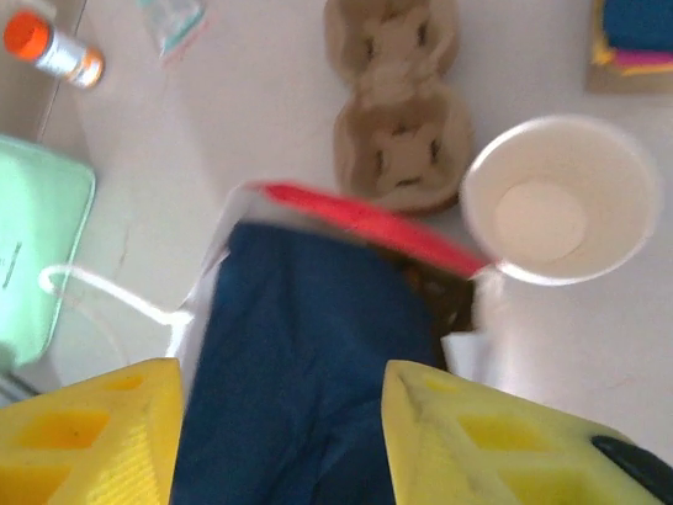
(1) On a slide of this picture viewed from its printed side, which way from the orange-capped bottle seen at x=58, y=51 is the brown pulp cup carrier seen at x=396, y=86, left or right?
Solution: Right.
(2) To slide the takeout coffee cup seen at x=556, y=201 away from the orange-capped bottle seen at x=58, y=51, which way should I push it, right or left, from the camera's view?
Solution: Right.
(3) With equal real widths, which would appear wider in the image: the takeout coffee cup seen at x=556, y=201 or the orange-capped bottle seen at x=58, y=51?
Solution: The takeout coffee cup.
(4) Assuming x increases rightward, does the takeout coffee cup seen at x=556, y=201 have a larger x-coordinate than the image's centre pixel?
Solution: Yes.
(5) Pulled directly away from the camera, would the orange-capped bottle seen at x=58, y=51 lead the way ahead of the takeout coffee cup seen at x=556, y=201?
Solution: Yes.
